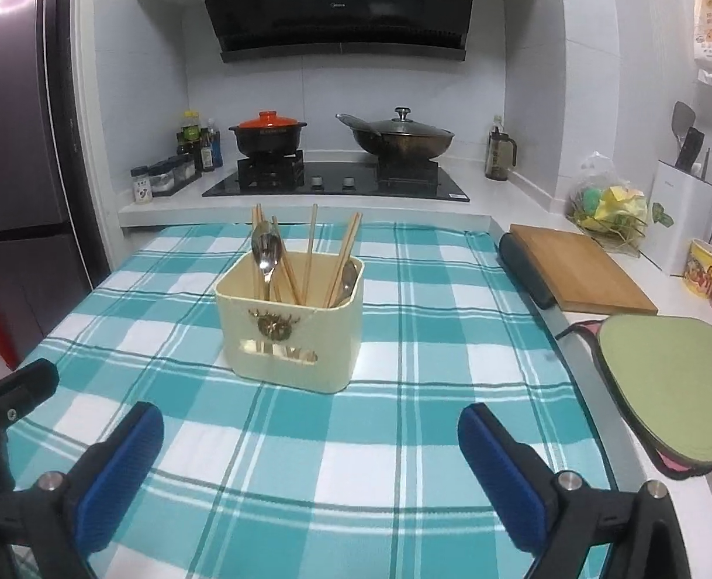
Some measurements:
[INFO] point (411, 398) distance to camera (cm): 41.2
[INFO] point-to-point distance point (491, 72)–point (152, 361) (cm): 139.9
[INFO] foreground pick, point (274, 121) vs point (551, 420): point (551, 420)
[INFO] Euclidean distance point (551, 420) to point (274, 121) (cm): 103.2
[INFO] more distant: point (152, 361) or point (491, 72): point (491, 72)
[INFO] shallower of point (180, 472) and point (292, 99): point (180, 472)
